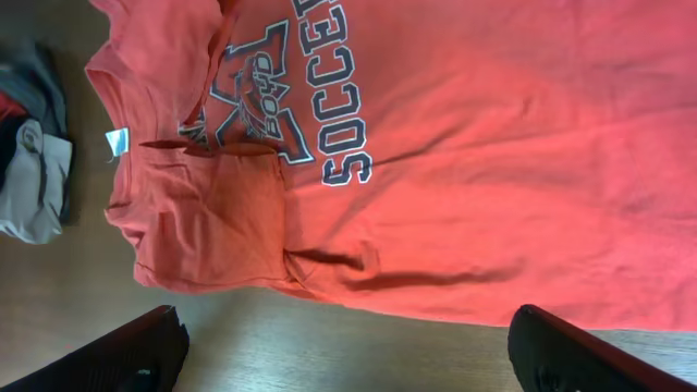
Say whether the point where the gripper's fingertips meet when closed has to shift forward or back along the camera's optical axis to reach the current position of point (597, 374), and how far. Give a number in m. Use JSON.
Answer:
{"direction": "back", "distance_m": 0.031}

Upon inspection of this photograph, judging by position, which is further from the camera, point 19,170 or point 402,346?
point 19,170

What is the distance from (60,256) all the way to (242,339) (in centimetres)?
33.0

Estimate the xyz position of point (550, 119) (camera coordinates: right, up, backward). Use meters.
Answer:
(0.145, 0.054, -0.248)

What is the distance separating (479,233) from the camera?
27.0 centimetres

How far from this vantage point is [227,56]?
14.48 inches

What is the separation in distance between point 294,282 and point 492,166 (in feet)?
0.649

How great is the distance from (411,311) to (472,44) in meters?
0.216

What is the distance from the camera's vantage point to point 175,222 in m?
0.378

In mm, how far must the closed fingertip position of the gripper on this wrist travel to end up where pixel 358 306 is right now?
216

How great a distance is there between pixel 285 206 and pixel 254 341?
0.155m

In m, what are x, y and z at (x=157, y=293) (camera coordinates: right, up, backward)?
(-0.231, -0.121, -0.432)

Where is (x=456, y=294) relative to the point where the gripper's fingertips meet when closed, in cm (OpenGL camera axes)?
(8.7, -4.3, -18.0)

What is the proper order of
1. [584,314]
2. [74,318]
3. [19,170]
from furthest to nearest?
[74,318], [19,170], [584,314]

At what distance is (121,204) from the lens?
42.9 cm

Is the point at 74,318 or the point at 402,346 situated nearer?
the point at 402,346

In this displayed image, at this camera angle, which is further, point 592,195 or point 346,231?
point 346,231

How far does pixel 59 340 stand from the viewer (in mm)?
512

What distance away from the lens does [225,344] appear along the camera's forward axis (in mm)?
392

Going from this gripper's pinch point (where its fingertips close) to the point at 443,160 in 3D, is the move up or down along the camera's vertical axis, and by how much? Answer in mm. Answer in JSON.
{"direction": "up", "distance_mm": 62}

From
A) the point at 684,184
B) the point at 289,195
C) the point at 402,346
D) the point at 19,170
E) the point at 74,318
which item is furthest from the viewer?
the point at 74,318

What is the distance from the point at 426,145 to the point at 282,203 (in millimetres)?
145

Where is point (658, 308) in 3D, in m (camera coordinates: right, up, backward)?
(0.201, -0.073, -0.225)

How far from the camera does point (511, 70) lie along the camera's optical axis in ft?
0.848

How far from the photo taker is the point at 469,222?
0.896 ft

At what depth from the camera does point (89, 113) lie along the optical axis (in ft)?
1.524

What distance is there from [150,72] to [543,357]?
464 mm
